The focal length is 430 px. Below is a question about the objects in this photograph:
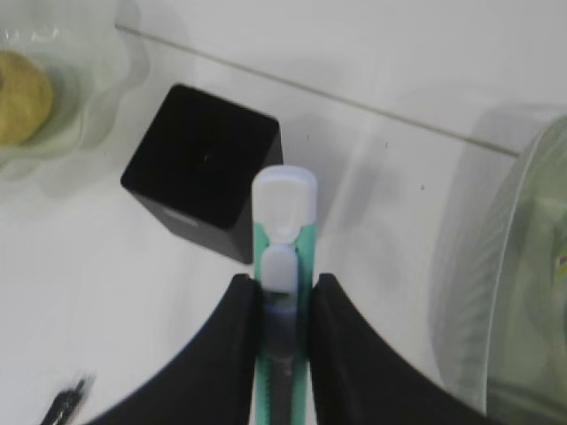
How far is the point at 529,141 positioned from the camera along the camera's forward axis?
358mm

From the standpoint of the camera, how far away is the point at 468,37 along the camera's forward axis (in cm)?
39.3

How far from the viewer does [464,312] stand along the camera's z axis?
0.298 m

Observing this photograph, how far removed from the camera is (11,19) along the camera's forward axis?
0.405 meters

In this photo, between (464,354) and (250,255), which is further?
(250,255)

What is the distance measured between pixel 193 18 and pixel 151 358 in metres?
0.306

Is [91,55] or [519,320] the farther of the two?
[91,55]

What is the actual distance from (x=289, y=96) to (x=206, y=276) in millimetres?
171

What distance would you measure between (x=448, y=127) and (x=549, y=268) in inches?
5.20

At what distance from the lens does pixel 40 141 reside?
1.245ft

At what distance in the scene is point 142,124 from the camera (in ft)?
1.261

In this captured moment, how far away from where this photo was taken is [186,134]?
267 millimetres

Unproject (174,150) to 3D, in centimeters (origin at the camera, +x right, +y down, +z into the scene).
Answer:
(-6.7, -2.7, 26.4)

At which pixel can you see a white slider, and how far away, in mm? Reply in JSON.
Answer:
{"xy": [284, 266], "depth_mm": 103}

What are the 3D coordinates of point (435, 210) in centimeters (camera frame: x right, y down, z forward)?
(11.8, 1.2, 34.4)

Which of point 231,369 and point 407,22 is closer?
point 231,369

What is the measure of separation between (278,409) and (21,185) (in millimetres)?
343

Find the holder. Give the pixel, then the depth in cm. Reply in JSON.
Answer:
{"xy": [204, 168], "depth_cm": 25.9}

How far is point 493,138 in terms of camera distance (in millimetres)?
361
